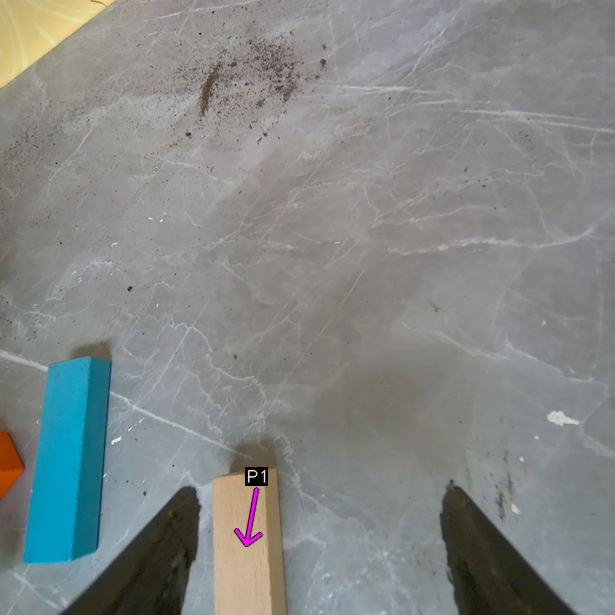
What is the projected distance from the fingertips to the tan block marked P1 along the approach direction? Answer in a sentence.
Measured along the approach axis, the fingertips are short of the tan block marked P1 by 2.3 centimeters.
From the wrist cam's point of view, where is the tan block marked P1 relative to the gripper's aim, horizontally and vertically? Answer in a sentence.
Centering the claw on the tan block marked P1 means moving it 2.8 centimeters left and 5.5 centimeters down.
